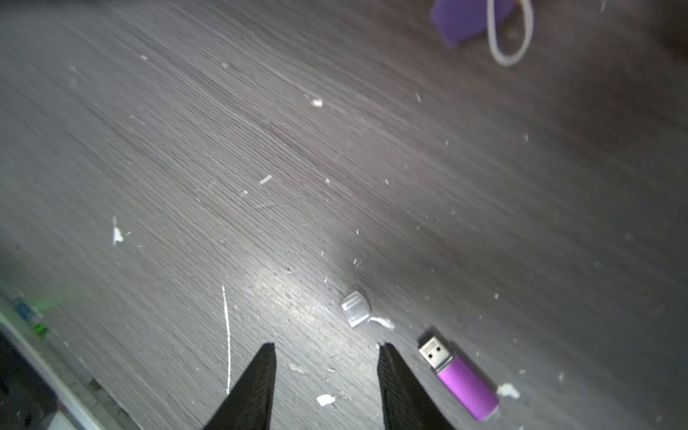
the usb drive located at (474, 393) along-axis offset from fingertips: 1.4 cm
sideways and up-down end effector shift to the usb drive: right: 7.6 cm, then down: 4.8 cm
